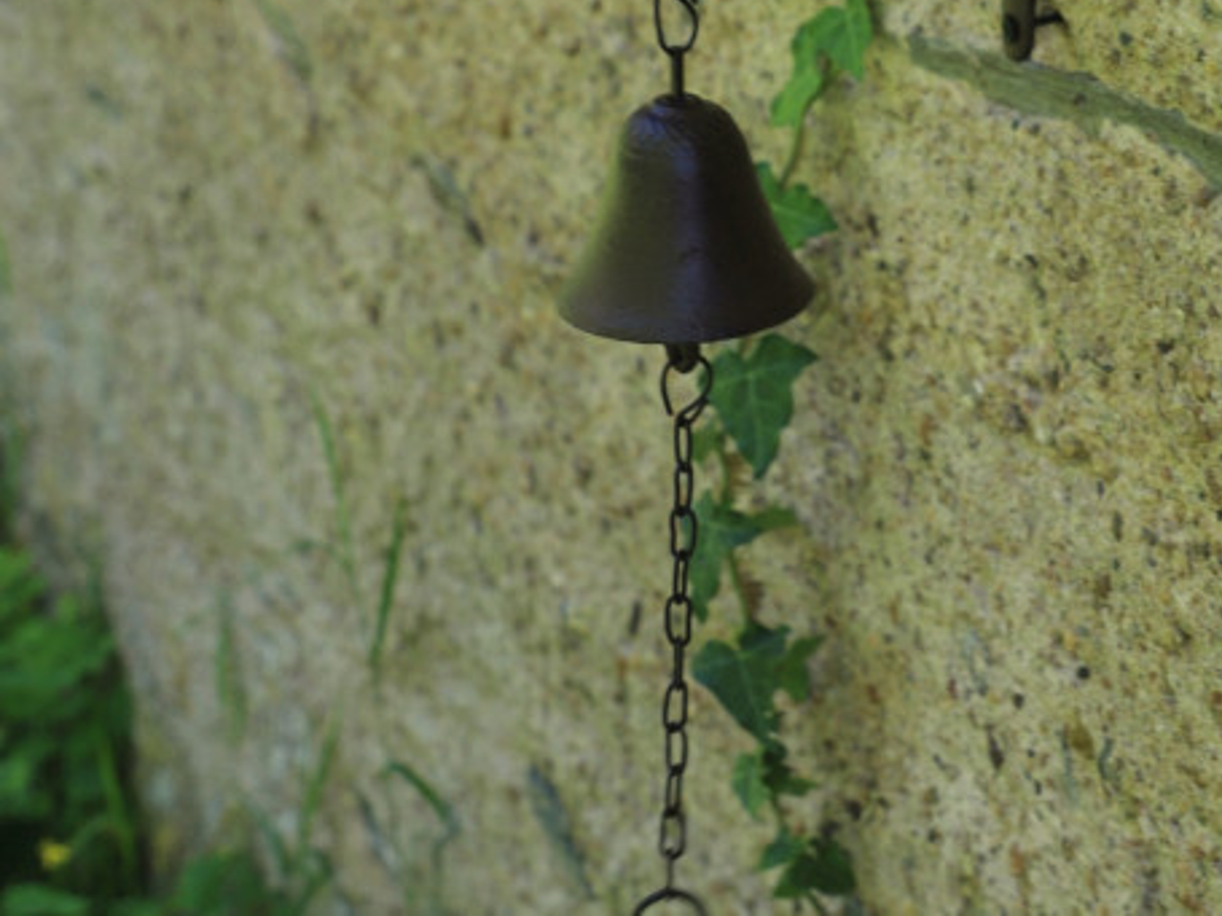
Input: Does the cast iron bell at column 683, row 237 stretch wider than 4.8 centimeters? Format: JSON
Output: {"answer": true}
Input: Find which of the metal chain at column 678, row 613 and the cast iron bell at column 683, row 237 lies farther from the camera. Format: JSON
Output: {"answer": "metal chain"}
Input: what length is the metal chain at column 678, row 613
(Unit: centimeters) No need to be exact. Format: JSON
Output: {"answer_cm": 22}
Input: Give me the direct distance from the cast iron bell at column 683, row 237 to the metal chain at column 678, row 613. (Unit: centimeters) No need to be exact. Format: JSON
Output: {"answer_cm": 28}
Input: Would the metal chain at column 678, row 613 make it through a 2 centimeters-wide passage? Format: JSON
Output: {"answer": true}
